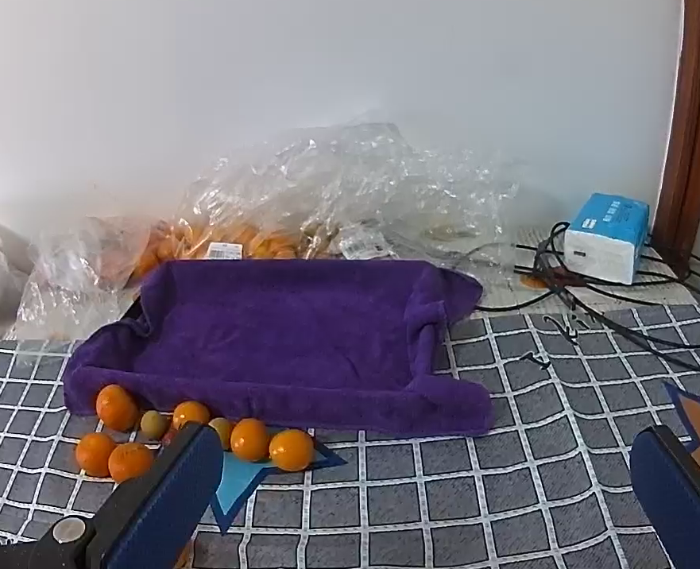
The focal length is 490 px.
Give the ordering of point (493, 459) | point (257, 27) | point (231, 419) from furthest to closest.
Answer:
point (257, 27), point (231, 419), point (493, 459)

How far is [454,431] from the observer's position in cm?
37.2

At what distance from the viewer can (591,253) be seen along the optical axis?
0.53 m

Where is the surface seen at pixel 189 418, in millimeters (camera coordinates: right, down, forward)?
(-139, 112, 391)

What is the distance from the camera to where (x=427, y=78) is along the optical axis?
586mm

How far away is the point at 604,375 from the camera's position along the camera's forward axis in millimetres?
400

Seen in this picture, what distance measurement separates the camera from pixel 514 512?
30.3 cm

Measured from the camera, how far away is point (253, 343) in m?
0.50

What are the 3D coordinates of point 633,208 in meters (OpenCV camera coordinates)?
(0.373, -0.103, 0.566)

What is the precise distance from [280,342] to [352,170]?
0.26 metres

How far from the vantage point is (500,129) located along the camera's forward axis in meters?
0.61

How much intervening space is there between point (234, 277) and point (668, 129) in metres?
0.64

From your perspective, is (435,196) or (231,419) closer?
(231,419)

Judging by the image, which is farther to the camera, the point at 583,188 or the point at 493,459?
the point at 583,188

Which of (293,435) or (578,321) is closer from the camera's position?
(293,435)

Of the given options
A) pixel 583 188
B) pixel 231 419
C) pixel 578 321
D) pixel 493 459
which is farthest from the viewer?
pixel 583 188

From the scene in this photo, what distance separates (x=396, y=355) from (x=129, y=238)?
0.41 metres

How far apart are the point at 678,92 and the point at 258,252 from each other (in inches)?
24.38

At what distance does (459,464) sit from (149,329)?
35.7cm

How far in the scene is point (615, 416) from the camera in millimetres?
357

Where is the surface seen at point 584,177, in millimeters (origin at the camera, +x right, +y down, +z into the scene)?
(333, -156, 635)

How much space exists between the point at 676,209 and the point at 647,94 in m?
0.18

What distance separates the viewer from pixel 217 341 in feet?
1.65
